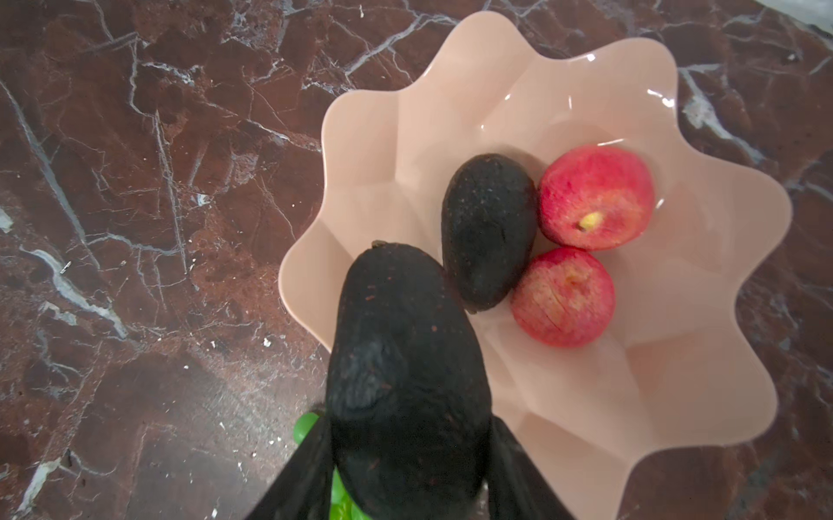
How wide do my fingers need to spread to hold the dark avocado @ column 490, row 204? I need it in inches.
~2.1 inches.
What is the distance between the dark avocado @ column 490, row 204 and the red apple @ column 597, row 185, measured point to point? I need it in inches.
~2.1 inches.
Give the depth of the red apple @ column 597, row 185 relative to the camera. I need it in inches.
~5.8 inches.
